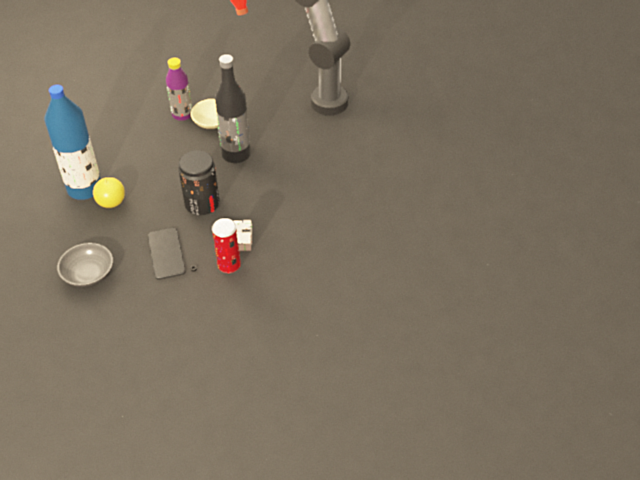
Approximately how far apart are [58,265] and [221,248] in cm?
37.9

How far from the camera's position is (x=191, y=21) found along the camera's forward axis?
2.70m

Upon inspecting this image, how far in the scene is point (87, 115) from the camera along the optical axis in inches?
94.94

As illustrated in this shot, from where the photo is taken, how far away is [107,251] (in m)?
2.04

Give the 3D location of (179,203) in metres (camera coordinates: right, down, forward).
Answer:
(-0.347, -0.090, 2.189)

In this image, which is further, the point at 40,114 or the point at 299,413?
the point at 40,114

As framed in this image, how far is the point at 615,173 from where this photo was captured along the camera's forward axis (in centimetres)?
224.6

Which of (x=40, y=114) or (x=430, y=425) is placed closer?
(x=430, y=425)

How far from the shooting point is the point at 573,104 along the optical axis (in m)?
2.43

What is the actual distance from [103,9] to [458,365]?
5.335ft

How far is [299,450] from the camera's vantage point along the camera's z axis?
5.710ft

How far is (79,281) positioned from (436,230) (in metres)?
0.84

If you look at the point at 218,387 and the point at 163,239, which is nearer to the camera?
the point at 218,387

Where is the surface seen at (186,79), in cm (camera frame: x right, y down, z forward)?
(-34.9, -41.9, 231.6)

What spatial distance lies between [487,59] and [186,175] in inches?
39.67

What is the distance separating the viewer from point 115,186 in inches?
84.32

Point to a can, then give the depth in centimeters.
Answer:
(226, 245), 196.3 centimeters

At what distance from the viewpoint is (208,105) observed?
240.7 cm
